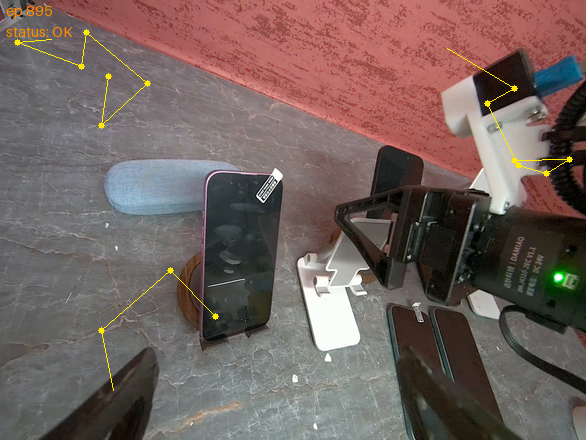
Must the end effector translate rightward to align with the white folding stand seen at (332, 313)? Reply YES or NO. YES
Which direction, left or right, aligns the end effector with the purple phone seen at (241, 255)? left
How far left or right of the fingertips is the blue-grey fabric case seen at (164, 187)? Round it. left 13 cm
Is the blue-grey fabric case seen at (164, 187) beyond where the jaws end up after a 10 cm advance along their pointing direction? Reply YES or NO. YES
